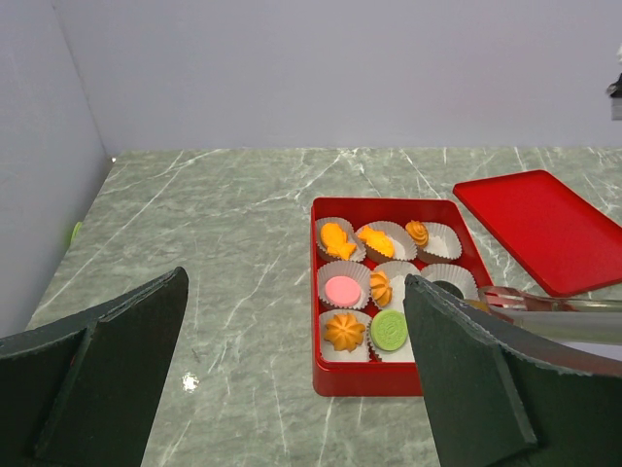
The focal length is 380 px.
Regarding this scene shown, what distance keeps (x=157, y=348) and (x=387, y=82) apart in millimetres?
653

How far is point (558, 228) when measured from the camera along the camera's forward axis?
58.4 centimetres

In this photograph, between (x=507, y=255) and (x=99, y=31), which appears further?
(x=99, y=31)

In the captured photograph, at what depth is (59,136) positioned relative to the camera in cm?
55.3

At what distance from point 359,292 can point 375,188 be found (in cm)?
23.8

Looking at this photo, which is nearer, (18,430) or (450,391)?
(18,430)

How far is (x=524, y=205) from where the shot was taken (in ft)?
2.04

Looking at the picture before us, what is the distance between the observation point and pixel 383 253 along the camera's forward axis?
0.50m

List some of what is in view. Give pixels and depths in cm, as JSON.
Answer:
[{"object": "red box", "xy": [360, 377], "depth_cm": 35.7}]

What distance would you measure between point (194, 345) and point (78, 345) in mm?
361

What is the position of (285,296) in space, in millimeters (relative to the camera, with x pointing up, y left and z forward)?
(-75, 30, 473)

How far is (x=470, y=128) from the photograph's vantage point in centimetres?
73.8

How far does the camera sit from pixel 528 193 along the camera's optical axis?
0.65 m

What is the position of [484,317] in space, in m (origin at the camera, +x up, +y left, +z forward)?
(-0.021, -0.046, 0.100)

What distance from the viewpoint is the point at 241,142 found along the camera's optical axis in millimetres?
720

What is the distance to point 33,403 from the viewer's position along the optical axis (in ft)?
0.22

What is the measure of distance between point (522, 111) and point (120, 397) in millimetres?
823

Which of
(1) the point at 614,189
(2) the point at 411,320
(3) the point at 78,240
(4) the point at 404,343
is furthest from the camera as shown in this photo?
(1) the point at 614,189
